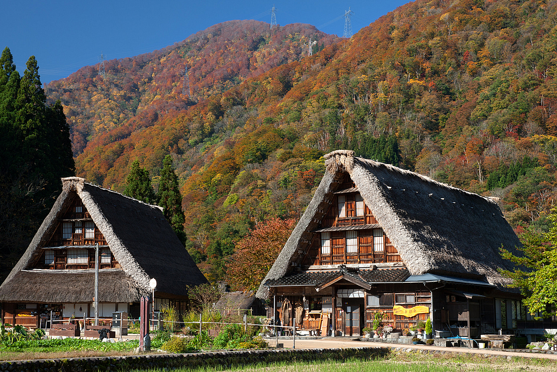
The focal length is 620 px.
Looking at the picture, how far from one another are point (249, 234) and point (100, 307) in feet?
73.8

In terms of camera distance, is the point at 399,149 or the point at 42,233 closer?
the point at 42,233

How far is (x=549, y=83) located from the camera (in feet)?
235

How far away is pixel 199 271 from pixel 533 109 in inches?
1887

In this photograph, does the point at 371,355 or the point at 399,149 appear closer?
the point at 371,355

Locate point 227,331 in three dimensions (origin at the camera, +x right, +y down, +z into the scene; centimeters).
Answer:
(-166, 469, 2032)

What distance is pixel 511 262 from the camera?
107 ft

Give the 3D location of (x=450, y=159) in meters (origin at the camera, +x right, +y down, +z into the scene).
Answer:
(19.14, -2.95, 70.14)

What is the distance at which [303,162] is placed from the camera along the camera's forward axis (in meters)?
69.3

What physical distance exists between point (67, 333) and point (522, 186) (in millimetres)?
47168

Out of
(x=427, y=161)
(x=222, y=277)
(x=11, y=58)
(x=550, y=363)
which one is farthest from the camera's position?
(x=427, y=161)

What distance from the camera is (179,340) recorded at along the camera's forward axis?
56.0 feet

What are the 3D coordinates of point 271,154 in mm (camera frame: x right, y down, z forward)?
(-931, -3989, 77991)

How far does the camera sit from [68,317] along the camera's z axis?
30.8m

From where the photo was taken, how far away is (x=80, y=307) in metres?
30.7

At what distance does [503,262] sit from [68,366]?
24505 mm

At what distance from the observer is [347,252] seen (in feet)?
94.5

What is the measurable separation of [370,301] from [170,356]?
45.4 ft

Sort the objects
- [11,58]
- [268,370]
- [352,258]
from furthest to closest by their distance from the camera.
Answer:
[11,58]
[352,258]
[268,370]

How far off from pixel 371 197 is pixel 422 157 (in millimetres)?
46970

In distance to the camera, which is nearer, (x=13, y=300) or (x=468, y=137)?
(x=13, y=300)

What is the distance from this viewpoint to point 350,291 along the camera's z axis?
27682 mm

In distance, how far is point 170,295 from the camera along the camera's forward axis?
105 ft
